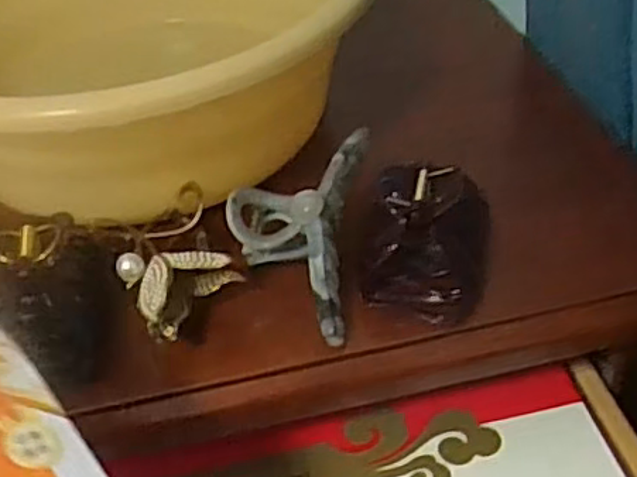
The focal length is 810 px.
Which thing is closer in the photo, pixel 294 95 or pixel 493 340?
pixel 493 340

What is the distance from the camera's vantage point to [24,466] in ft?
0.843

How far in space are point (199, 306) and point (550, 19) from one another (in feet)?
1.089

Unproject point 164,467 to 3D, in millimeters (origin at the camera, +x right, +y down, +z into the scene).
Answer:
(-79, 117, 412)

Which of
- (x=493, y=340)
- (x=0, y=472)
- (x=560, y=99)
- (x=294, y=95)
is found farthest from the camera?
(x=560, y=99)

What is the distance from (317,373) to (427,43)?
0.333 m

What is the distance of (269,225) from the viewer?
1.441 ft

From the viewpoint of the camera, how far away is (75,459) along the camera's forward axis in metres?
0.268

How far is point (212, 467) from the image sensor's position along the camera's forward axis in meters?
0.417

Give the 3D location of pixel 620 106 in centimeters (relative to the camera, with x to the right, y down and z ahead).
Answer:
(18.5, -8.1, 49.8)

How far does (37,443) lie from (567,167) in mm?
364

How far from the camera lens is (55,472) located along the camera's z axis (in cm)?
26.0

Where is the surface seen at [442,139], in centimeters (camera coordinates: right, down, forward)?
(8.3, -6.7, 54.3)

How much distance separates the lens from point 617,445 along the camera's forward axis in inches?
17.28

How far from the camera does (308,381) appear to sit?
1.270ft

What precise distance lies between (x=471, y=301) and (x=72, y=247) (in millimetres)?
208

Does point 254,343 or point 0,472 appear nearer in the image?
point 0,472

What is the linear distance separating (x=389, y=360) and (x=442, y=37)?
0.328m

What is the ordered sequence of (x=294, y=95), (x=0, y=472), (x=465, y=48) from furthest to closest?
(x=465, y=48) > (x=294, y=95) > (x=0, y=472)

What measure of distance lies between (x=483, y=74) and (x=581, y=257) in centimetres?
20.1

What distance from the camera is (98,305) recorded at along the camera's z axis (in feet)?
1.324

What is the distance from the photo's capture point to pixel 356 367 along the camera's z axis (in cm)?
38.7

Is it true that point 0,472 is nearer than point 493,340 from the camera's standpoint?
Yes
